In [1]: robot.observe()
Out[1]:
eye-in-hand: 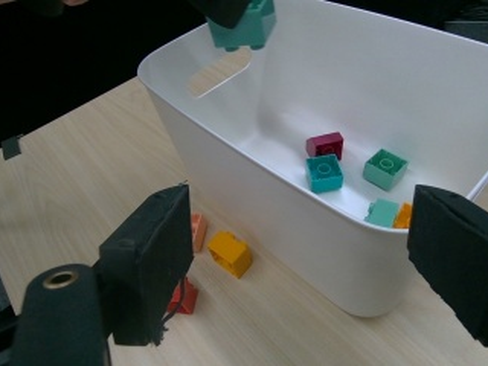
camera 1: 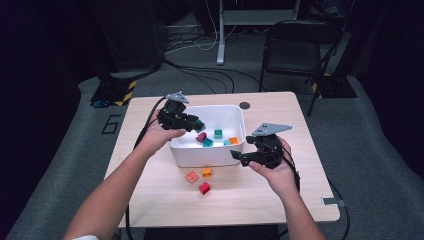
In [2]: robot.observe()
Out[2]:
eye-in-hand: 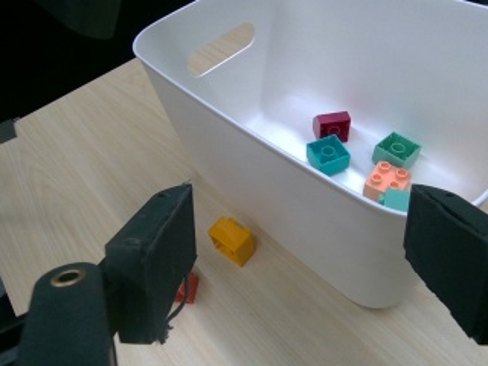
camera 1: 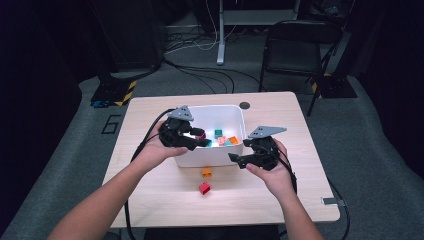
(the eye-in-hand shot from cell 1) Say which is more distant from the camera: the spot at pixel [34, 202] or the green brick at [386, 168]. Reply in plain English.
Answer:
It would be the spot at pixel [34, 202].
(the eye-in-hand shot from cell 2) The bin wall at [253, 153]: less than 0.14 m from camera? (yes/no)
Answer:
No
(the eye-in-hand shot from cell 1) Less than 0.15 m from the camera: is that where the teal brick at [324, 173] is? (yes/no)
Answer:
No
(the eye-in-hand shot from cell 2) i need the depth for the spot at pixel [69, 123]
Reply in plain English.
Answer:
About 0.455 m.
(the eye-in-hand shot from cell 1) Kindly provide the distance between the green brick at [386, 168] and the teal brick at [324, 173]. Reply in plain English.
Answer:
0.062 m or so.
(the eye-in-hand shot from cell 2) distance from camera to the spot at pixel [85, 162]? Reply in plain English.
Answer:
It's roughly 0.403 m from the lens.
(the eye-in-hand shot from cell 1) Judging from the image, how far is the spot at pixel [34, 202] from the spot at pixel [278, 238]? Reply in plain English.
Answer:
Around 0.314 m, point to point.
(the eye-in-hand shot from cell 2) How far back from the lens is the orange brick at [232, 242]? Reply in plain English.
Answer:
0.267 m, roughly.
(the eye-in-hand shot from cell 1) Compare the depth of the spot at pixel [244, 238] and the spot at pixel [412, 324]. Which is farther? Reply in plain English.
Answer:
The farther one is the spot at pixel [244, 238].
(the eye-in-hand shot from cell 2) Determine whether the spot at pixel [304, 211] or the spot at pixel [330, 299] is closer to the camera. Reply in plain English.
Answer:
The spot at pixel [304, 211] is closest.
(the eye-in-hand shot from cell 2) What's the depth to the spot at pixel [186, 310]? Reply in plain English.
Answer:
It's roughly 0.272 m from the lens.
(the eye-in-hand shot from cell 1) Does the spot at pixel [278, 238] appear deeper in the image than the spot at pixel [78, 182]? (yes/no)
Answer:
No
